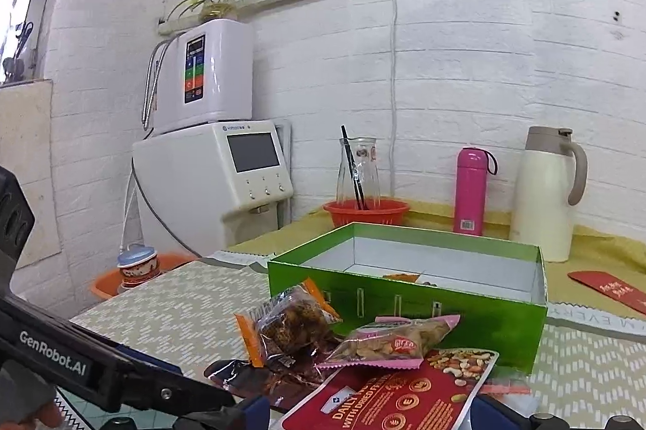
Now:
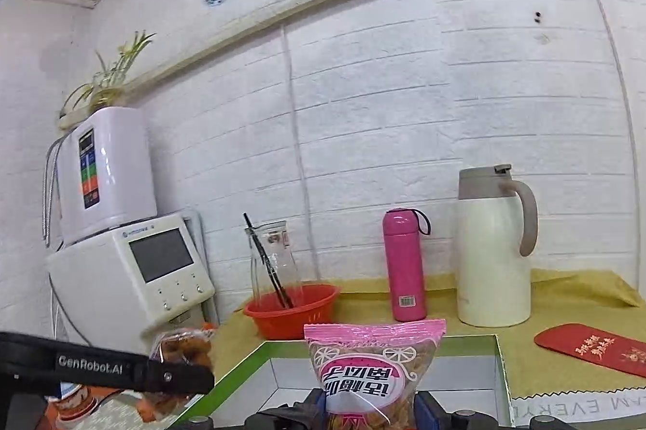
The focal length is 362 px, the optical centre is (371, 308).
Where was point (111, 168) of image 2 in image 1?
[217, 71]
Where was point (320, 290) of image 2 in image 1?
[393, 204]
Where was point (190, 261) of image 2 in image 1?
[277, 163]
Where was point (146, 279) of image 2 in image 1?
[238, 169]
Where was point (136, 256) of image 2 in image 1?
[232, 148]
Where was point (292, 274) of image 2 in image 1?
[373, 185]
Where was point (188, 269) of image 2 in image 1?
[274, 169]
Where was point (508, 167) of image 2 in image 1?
[570, 131]
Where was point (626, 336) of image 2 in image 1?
[643, 291]
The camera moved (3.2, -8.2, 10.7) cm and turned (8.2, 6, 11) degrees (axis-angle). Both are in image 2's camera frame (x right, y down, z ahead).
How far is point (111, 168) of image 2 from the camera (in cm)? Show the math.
Match in image 1: (217, 71)
Lens distortion: too large to triangulate
Depth ≈ 58.4 cm
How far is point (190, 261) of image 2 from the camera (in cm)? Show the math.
Match in image 1: (277, 163)
Lens distortion: too large to triangulate
Depth ≈ 76.6 cm
